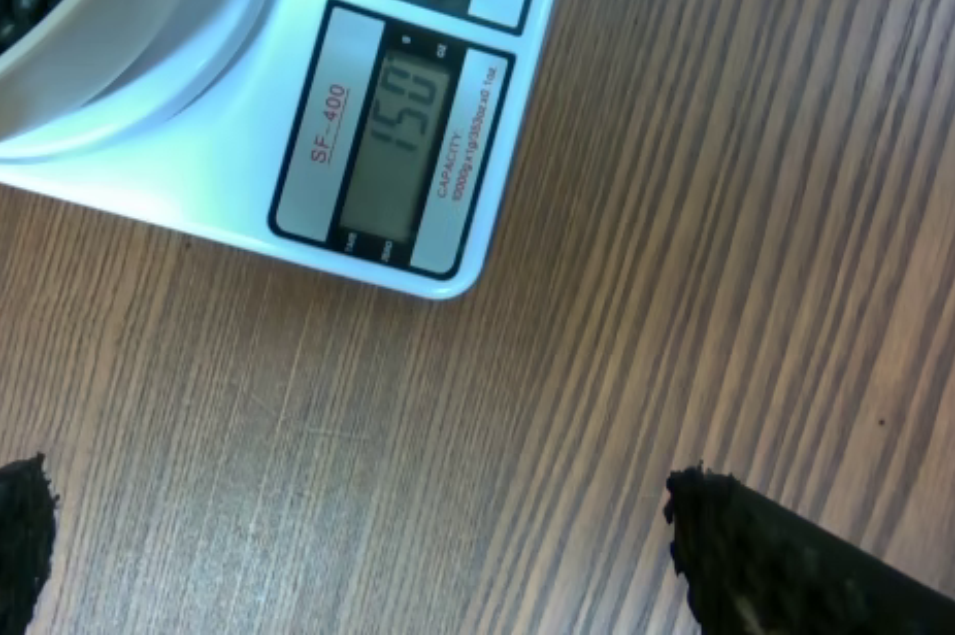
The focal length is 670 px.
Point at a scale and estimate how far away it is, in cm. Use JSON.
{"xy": [302, 132], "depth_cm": 18.6}
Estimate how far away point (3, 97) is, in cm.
11.1
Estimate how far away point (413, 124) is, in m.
0.188
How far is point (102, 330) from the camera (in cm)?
20.8
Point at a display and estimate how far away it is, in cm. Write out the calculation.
Position in the image: (399, 143)
Edge pixels: (374, 234), (422, 58)
Apparent size = √((422 − 374)² + (234 − 58)²) = 182 px
Actual size ≈ 5.1 cm
Depth = focal length × actual size / apparent size = 670 × 5.1 / 182 = 18.8 cm
